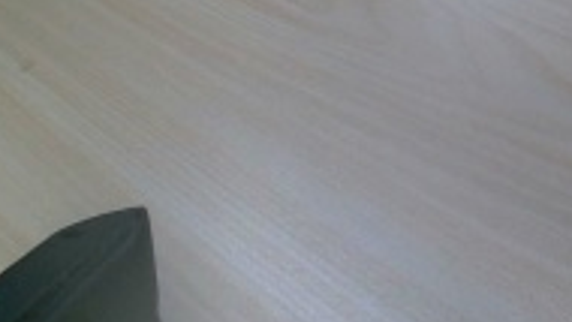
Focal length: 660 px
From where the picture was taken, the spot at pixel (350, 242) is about 0.179 meters away.
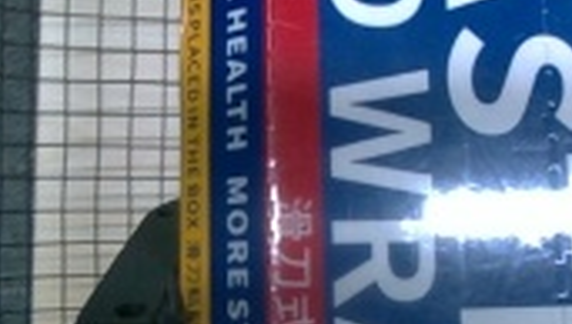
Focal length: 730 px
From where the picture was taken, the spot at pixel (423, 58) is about 0.074 meters away.
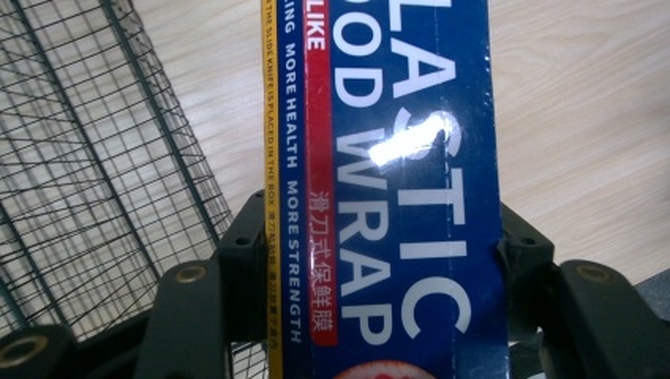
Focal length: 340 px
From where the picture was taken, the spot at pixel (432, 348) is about 0.070 meters away.
